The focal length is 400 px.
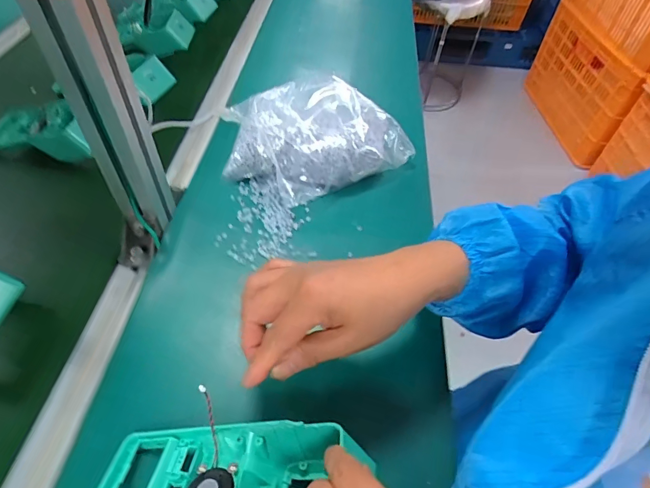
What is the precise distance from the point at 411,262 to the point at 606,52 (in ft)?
5.65

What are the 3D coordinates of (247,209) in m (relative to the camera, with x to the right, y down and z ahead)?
(-0.093, -0.041, 0.474)

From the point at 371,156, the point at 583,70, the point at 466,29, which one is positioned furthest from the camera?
the point at 466,29

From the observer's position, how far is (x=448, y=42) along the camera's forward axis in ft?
6.58

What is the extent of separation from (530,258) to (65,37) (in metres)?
0.38

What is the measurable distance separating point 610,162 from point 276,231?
58.98 inches

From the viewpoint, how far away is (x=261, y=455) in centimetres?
30.0

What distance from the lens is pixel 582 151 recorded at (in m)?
1.63

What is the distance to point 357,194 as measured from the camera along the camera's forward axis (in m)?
0.50

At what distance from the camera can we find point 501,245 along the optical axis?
31.3cm

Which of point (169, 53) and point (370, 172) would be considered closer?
point (370, 172)

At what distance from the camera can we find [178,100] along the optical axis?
721mm

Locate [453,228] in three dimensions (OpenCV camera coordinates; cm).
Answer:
(10.6, -1.3, 34.5)

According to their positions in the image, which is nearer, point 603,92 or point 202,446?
point 202,446

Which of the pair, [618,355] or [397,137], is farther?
[397,137]

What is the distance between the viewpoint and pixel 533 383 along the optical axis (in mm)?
217

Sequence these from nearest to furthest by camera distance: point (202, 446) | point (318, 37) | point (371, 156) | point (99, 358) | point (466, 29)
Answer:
point (202, 446) < point (99, 358) < point (371, 156) < point (318, 37) < point (466, 29)

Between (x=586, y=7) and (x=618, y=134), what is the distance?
0.57 meters

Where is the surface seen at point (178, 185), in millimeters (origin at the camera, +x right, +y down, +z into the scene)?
(-194, -78, 521)

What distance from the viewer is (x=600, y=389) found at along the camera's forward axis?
200 mm

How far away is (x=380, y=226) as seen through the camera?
480 mm

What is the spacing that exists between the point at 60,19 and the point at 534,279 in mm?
396
